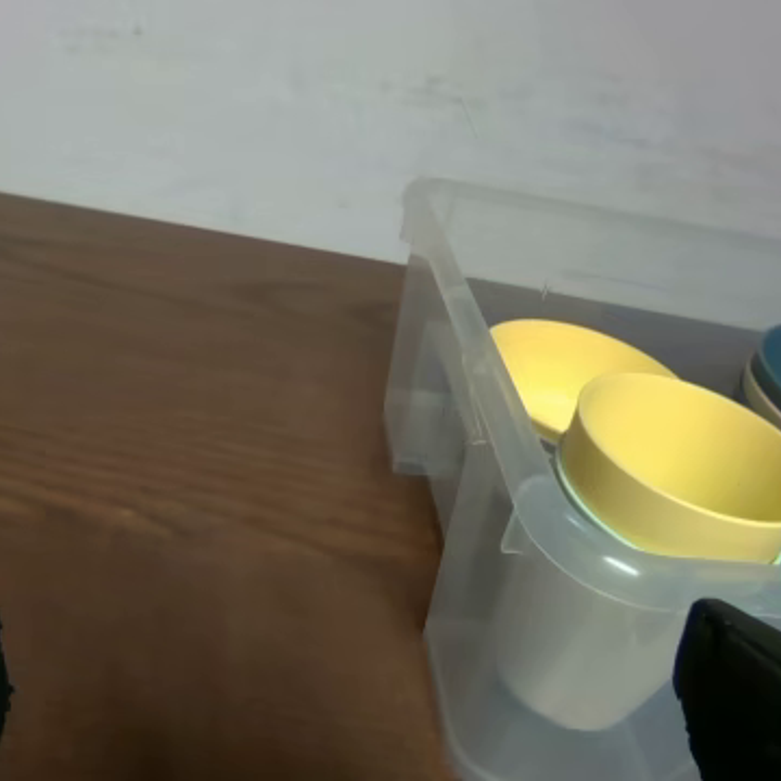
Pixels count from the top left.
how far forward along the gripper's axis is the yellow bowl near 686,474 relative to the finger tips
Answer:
13 centimeters
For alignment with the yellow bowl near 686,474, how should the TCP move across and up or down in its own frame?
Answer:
12 centimeters to the right, 6 centimeters down
